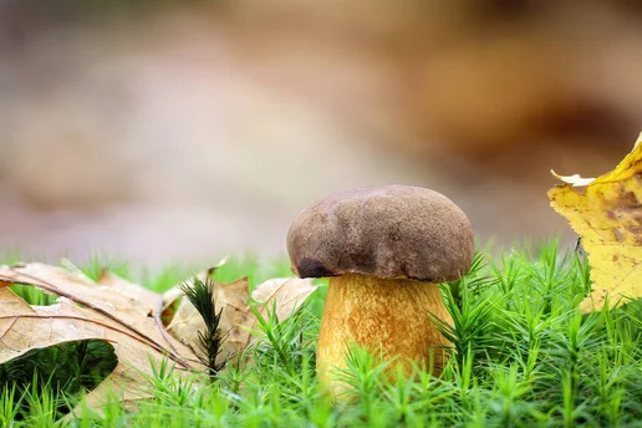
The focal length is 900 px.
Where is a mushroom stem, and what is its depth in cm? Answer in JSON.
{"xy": [380, 322], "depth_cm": 30.9}
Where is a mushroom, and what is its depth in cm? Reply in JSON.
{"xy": [382, 271], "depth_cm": 28.9}
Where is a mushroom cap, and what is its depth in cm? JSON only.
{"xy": [383, 237], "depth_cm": 28.8}
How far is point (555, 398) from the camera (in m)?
0.27
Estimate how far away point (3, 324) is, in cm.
31.3
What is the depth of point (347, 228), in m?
0.29
